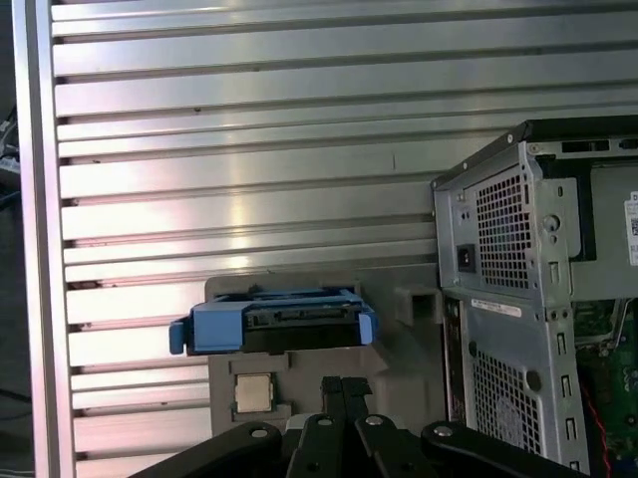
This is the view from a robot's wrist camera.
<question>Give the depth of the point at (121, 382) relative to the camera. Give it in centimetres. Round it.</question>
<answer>37 cm</answer>
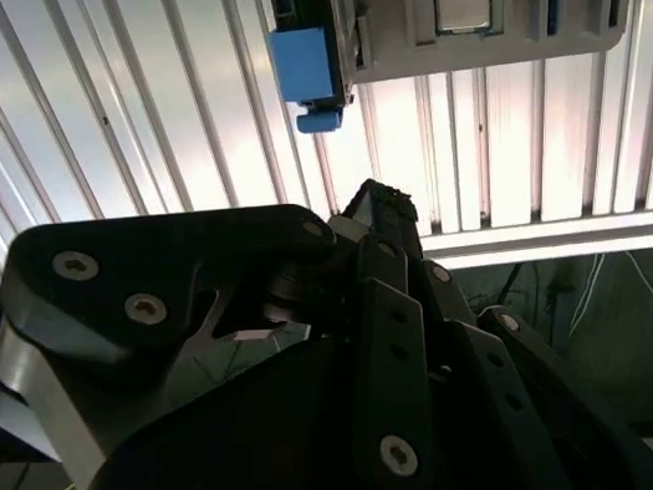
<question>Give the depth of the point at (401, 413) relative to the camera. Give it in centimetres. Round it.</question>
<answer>7 cm</answer>
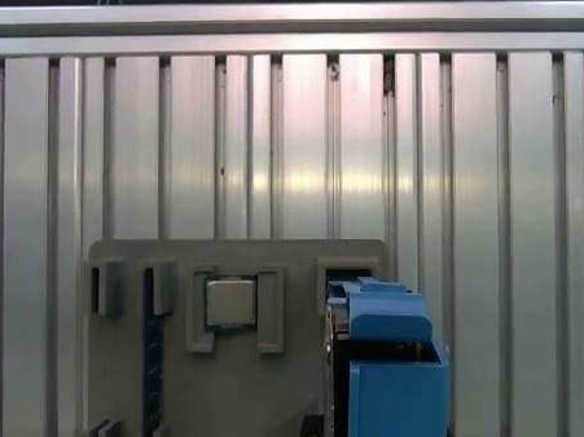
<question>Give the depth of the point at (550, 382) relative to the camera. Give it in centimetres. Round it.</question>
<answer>34 cm</answer>
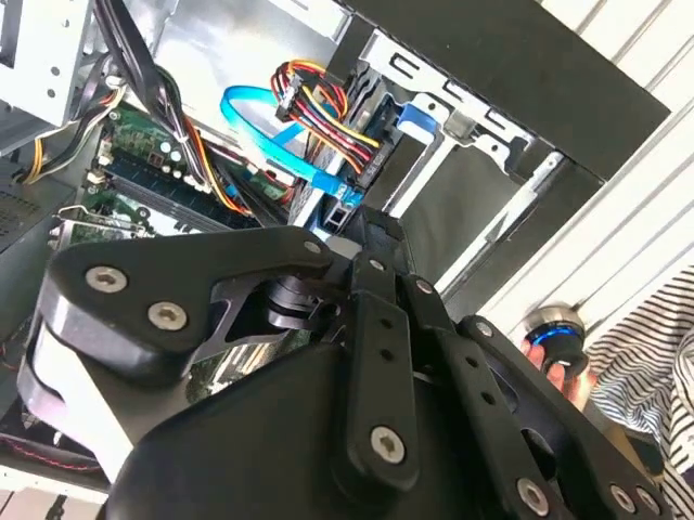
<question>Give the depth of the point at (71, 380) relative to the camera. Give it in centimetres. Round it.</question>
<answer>7 cm</answer>
